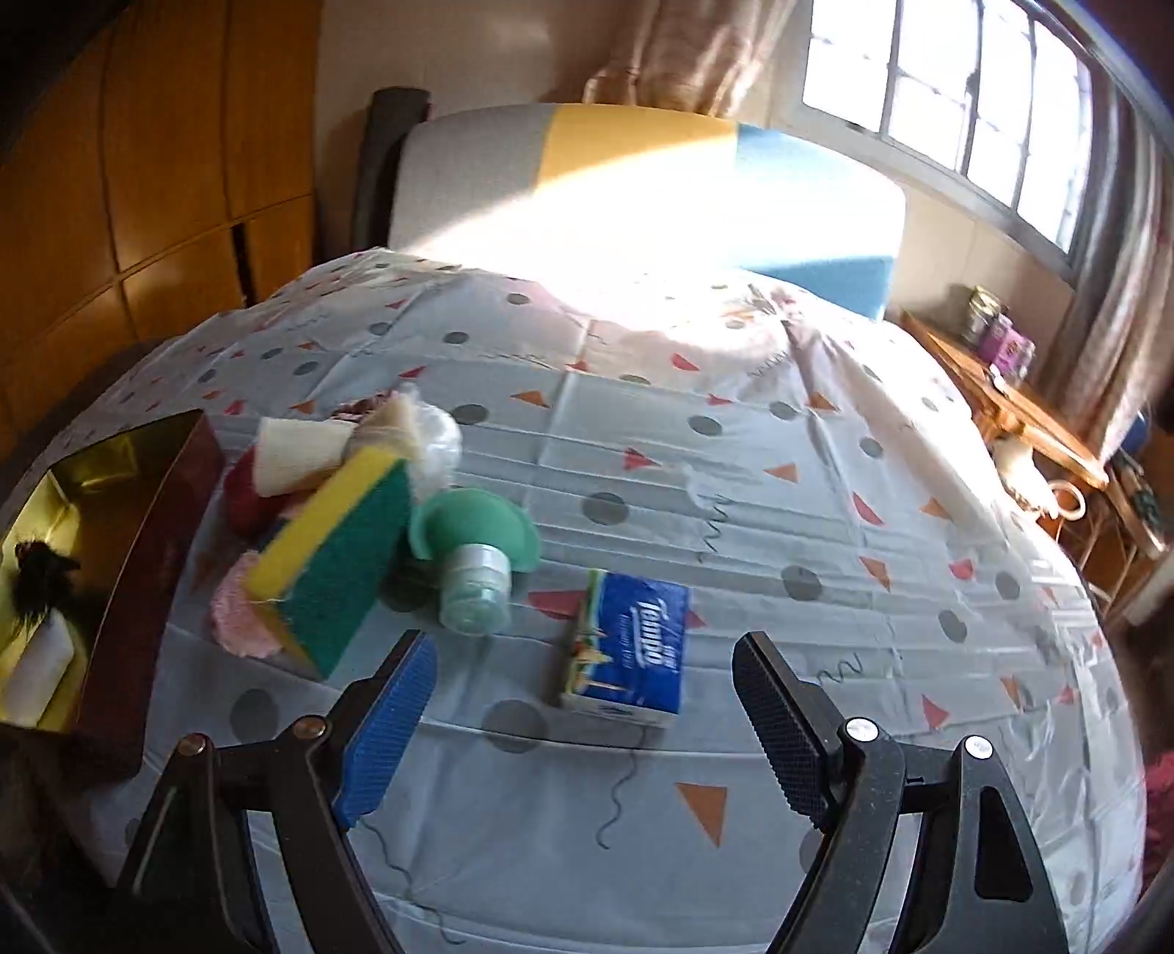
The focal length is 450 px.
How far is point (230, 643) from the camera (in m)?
0.165
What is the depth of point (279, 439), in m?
0.218
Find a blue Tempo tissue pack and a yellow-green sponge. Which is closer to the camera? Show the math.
Blue Tempo tissue pack: pixel (629, 637), depth ~ 20.8 cm
Yellow-green sponge: pixel (315, 581), depth ~ 16.8 cm
Comparison: 16.8 < 20.8
Answer: yellow-green sponge
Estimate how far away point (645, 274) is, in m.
0.736
